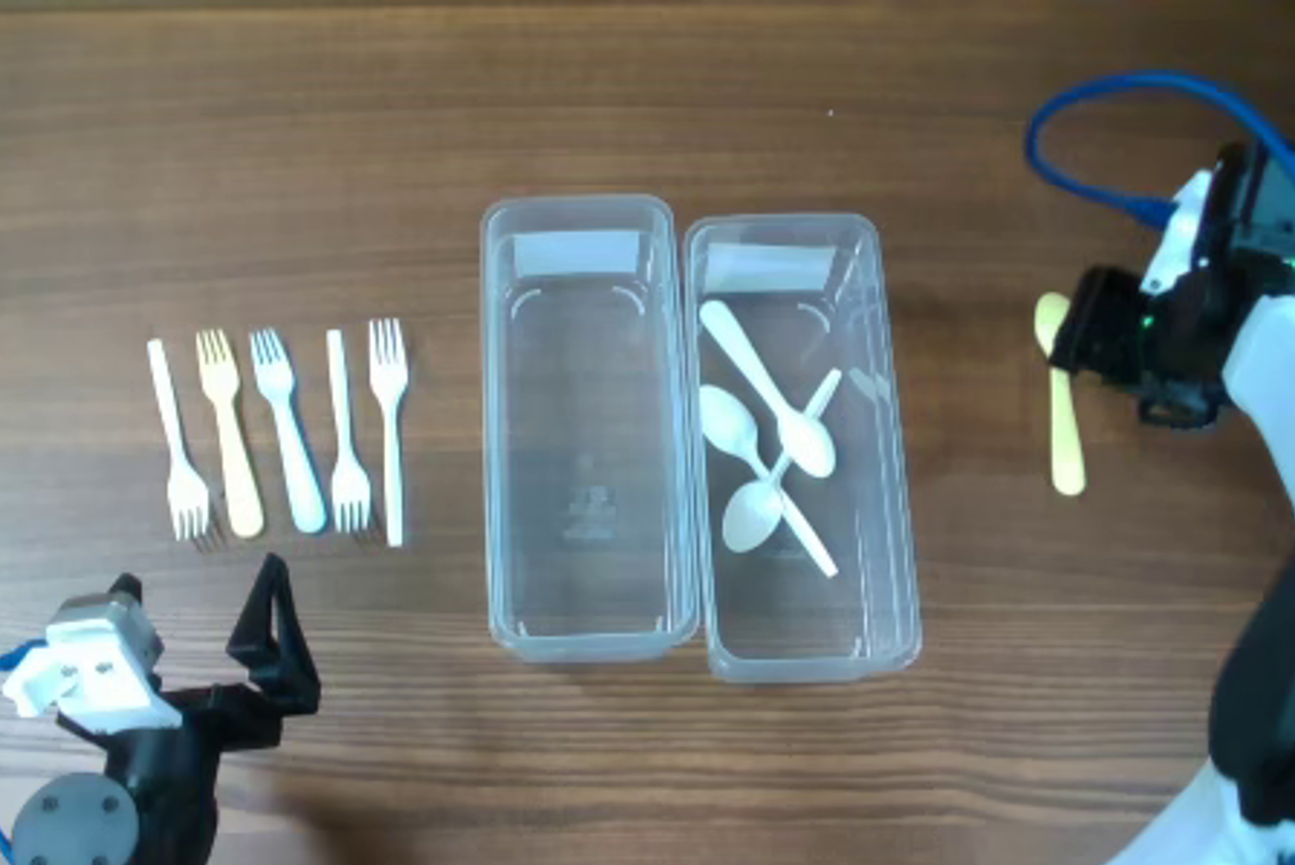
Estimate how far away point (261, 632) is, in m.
0.68
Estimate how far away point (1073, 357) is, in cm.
83.0
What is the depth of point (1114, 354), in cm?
83.0
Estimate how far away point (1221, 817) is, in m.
0.54
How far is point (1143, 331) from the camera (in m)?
0.80
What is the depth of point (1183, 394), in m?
0.83
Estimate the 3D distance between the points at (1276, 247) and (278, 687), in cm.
58.0
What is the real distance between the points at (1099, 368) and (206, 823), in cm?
59.8
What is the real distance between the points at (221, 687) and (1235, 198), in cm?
60.7
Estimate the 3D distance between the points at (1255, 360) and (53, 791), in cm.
59.4
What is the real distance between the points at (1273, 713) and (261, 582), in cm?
48.8
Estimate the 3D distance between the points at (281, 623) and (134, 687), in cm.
8.6
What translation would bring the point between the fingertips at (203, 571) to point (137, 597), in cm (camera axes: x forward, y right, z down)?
1.5, -4.3, 1.6
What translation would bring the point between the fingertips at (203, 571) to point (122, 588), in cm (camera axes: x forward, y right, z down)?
0.4, -4.8, 1.0
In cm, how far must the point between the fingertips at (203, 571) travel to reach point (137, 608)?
5.0
